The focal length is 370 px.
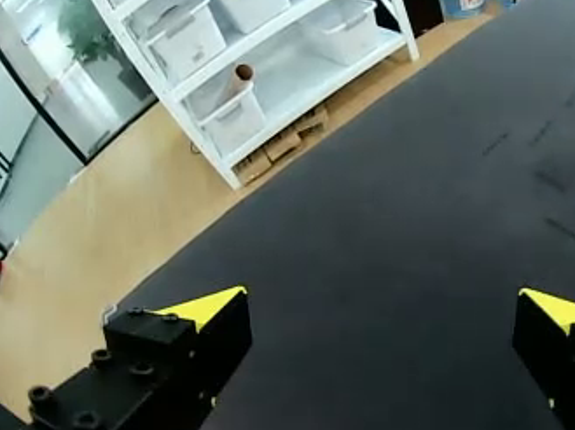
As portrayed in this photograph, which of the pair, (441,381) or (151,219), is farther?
(151,219)

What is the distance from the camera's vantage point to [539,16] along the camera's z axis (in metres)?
0.420

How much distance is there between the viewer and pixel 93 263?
6.663 ft

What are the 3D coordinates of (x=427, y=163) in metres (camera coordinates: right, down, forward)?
(0.150, -0.054, 0.373)

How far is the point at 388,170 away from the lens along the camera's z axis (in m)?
0.395

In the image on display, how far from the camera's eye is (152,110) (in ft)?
9.631

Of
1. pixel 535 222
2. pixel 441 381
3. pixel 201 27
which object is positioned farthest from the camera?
pixel 201 27

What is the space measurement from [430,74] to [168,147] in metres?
2.164

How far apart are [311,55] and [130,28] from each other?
96.7cm

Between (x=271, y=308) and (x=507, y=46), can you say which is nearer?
(x=271, y=308)

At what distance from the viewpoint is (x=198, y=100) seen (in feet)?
5.027

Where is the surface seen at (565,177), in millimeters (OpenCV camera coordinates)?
(261, -28, 276)

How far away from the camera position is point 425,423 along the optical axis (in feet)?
0.775

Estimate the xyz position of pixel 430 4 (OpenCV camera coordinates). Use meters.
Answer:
(0.765, -1.186, 1.709)

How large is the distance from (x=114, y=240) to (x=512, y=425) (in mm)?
2198

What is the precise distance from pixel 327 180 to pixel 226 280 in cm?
16.7

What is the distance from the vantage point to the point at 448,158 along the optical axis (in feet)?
1.189

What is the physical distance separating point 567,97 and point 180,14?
53.43 inches

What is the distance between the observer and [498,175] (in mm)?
319

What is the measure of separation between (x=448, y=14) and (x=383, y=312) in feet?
6.898

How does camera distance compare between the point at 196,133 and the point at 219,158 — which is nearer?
the point at 196,133

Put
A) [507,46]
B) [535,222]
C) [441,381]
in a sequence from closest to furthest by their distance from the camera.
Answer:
1. [441,381]
2. [535,222]
3. [507,46]

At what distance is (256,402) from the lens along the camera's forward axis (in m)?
0.315
